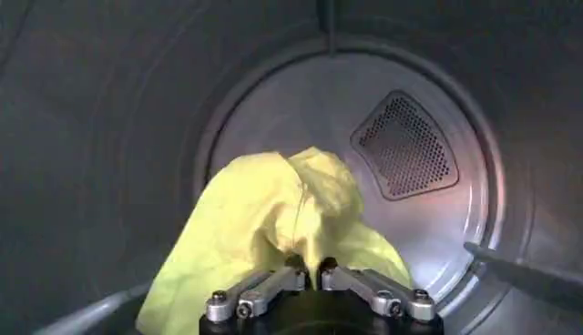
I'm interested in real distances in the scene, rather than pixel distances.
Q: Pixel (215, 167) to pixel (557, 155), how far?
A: 640mm
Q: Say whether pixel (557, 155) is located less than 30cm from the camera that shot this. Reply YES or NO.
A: NO
